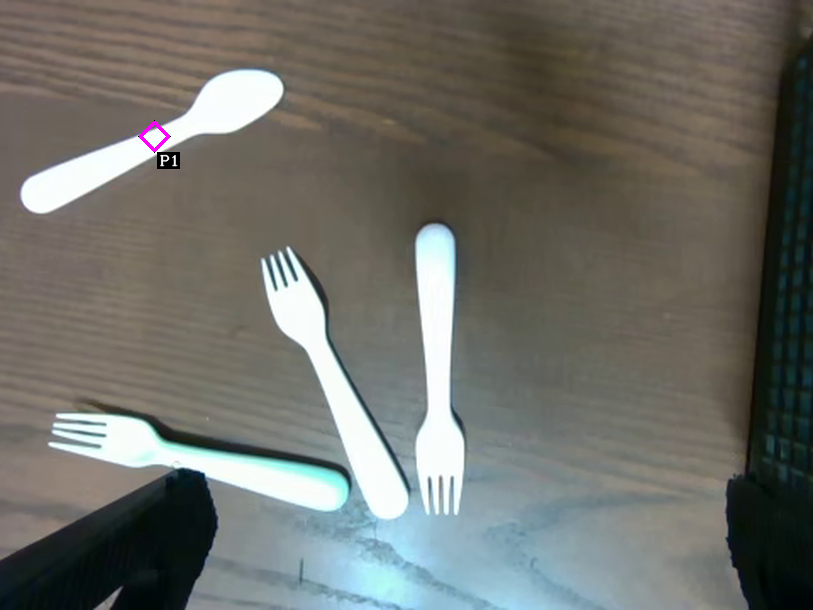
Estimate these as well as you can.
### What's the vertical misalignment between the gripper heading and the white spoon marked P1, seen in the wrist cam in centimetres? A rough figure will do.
2 up

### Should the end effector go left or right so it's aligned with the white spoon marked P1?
left

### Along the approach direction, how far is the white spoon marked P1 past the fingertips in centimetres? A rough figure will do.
26

